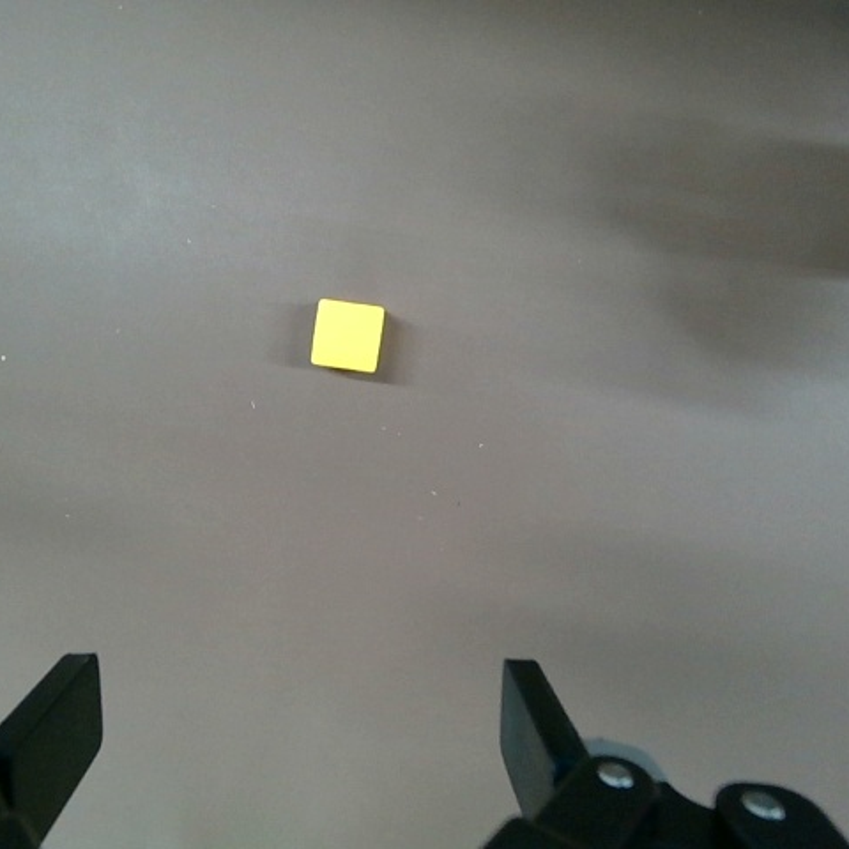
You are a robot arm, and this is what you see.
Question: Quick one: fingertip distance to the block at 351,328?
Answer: 374mm

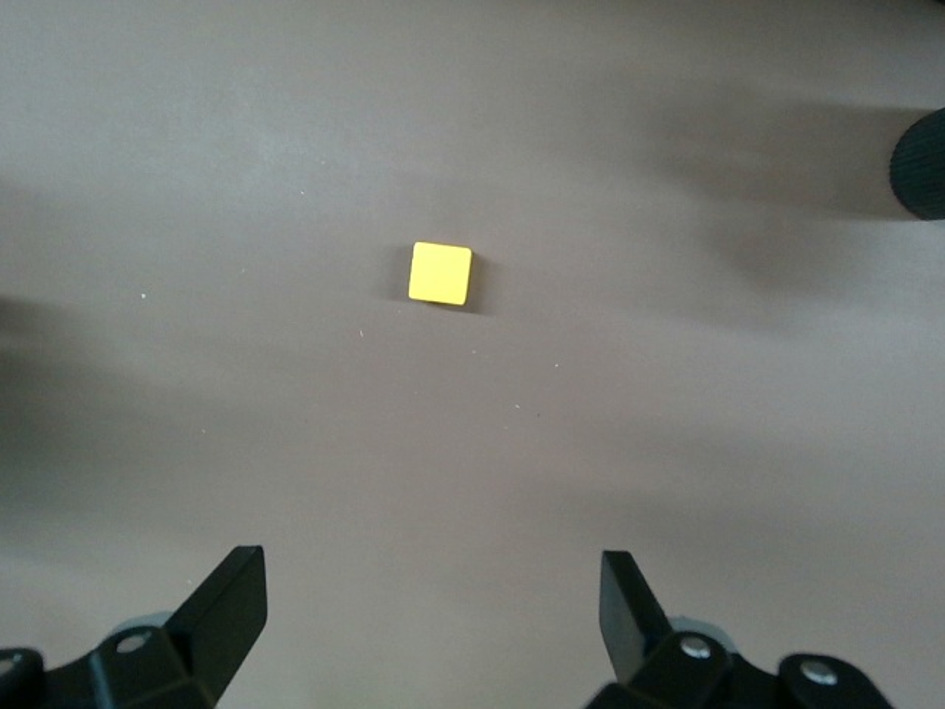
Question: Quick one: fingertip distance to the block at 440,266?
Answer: 362mm

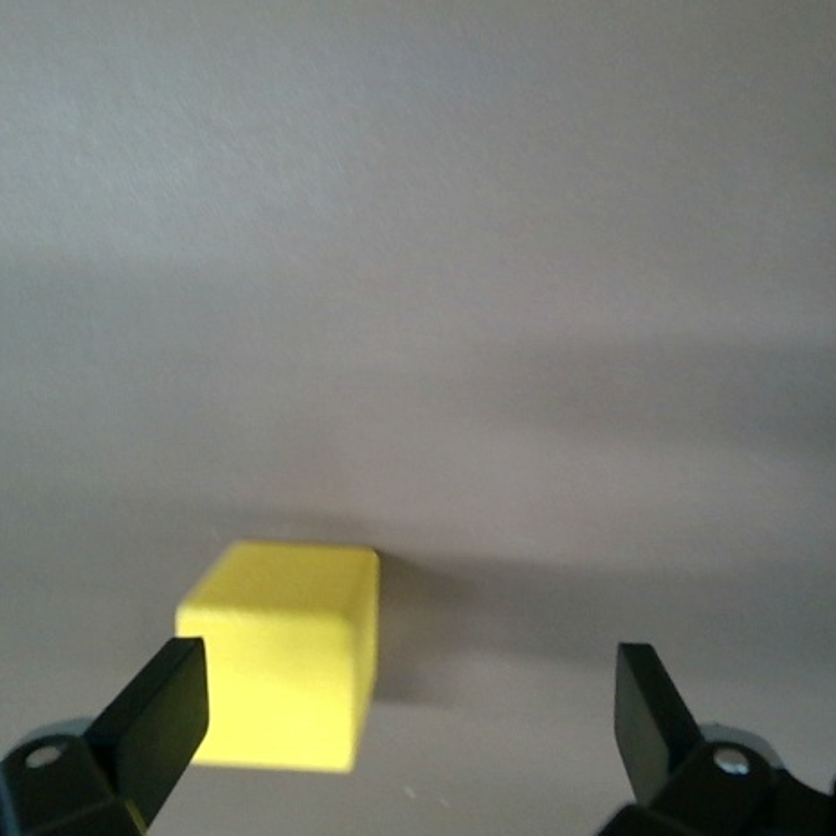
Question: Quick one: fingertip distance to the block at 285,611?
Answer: 49mm

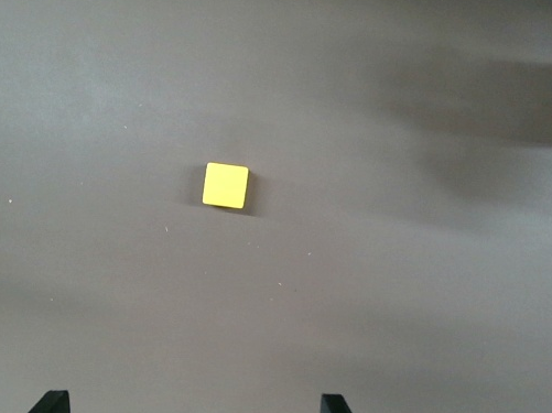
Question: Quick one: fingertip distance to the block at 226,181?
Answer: 374mm

